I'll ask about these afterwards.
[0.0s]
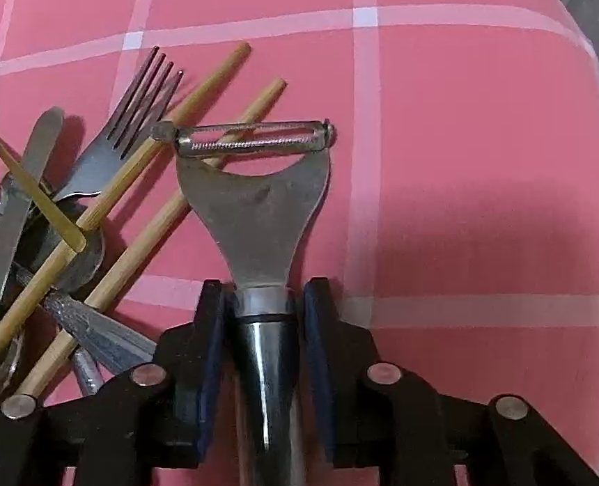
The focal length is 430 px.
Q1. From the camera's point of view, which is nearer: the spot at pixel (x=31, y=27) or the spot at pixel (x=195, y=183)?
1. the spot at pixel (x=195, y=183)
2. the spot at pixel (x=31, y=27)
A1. 1

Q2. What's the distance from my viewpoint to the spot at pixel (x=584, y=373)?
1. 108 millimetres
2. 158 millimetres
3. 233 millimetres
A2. 1

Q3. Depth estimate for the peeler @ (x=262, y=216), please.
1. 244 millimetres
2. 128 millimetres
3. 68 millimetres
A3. 2

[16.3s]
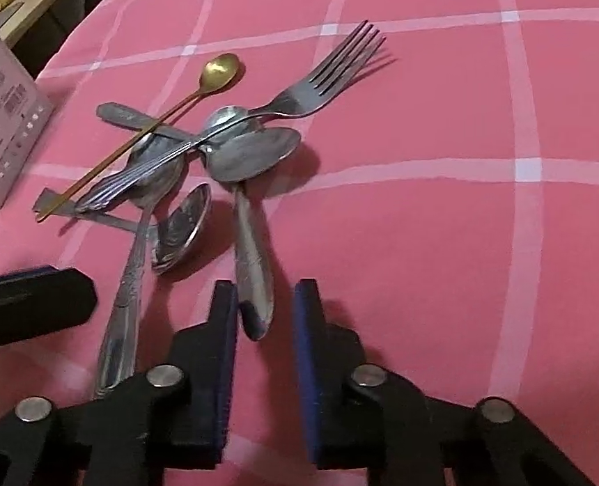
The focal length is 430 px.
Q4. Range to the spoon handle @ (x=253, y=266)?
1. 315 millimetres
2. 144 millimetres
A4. 2

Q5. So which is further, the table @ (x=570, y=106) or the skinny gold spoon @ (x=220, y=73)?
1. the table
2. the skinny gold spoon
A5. 2

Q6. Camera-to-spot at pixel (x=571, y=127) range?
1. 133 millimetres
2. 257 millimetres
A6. 1

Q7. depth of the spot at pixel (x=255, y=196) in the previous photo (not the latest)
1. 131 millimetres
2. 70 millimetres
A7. 1

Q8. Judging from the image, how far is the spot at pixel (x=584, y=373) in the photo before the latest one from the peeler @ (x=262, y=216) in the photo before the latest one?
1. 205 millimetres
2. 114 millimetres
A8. 2

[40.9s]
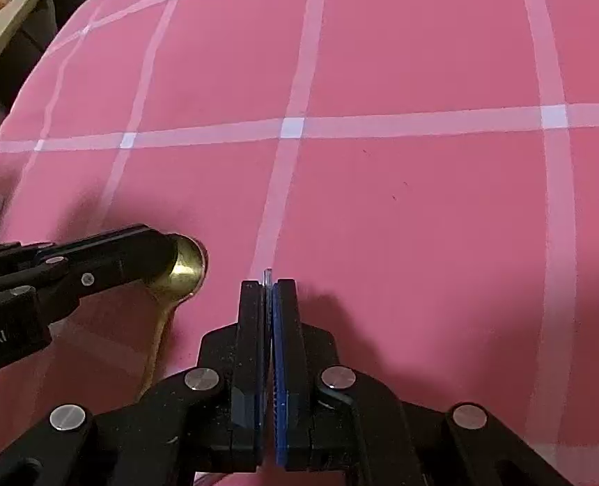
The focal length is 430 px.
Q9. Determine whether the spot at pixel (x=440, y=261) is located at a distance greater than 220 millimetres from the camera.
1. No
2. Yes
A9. 1

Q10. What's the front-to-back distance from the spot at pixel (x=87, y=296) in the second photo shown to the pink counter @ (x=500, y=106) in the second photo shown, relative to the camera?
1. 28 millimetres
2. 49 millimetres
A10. 1

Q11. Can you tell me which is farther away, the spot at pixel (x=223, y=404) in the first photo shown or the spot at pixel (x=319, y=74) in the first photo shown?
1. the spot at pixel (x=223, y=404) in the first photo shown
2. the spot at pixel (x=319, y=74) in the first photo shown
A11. 2

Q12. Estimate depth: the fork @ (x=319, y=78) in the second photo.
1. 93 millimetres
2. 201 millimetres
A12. 2

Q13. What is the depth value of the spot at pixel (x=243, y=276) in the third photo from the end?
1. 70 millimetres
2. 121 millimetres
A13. 2

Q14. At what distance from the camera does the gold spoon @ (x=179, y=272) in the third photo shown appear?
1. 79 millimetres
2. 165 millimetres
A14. 2

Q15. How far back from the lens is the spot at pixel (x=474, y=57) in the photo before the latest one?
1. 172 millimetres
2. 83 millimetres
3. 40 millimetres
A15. 1

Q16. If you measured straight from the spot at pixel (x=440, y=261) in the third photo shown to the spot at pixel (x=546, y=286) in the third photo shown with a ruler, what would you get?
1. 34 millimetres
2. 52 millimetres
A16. 1

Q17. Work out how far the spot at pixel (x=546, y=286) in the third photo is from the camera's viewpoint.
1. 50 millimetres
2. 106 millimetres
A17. 2

